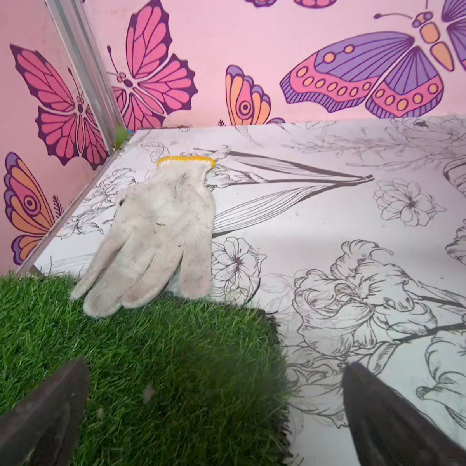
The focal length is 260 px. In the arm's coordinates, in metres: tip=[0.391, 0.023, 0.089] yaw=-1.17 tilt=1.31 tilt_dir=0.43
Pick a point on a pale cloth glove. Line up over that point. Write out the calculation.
Pale cloth glove: pixel (156, 238)
Going straight down, the gripper lands at: (231, 430)
Gap right in the picture ≈ -0.068 m
Gap up in the picture ≈ 0.150 m
Picture right, in the arm's axes = (cos(yaw), sin(yaw)) = (cos(-1.17), sin(-1.17)) = (0.390, -0.921)
Picture up, in the arm's axes = (-sin(yaw), cos(yaw)) = (0.921, 0.390)
Move = gap right × picture right + gap up × picture up = -0.068 × (0.390, -0.921) + 0.150 × (0.921, 0.390) = (0.112, 0.121) m
New position = tip + move = (0.391, 0.023) + (0.112, 0.121) = (0.503, 0.144) m
Distance to move = √(0.112² + 0.121²) = 0.165 m
Lined up already (within 0.02 m)? 0.165 ≥ 0.02, so no
